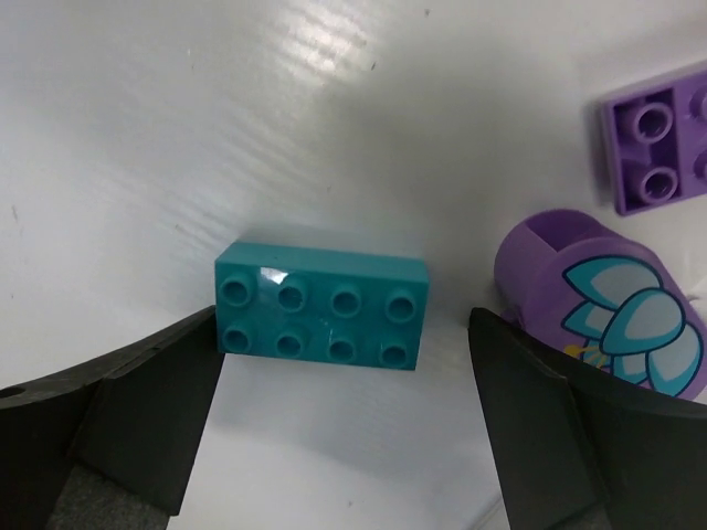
If you had to point to where the purple brick at [663, 155] is, would you point right or left of centre?
Answer:
right
From the camera's perspective, is 'to the right of the teal eight-stud lego at [320, 304]' a wrong description of where the purple brick at [663, 155] is?
Answer:
no
Scanning the photo from top to bottom, which of the teal eight-stud lego at [320, 304] or the purple brick at [663, 155] would you reach last?
Answer:
the teal eight-stud lego
